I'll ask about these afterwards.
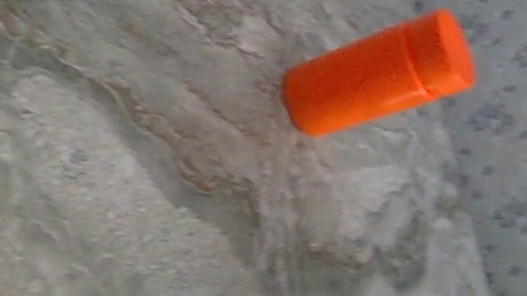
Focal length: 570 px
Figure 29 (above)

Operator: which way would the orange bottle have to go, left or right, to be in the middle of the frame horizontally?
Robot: left
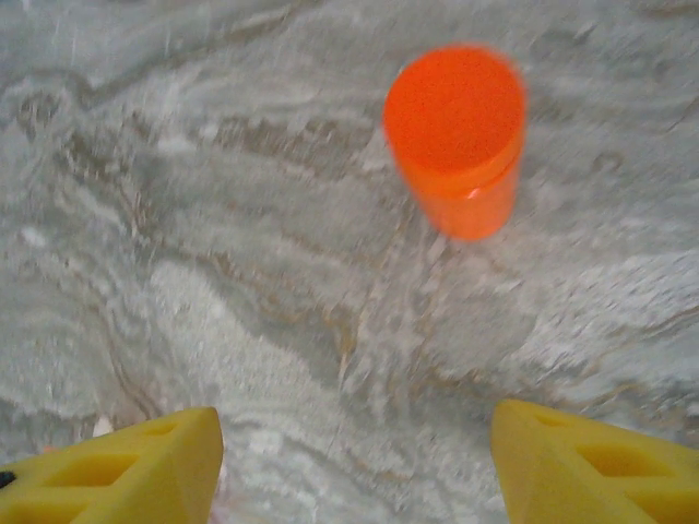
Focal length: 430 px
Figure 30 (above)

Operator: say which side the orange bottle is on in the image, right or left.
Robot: right
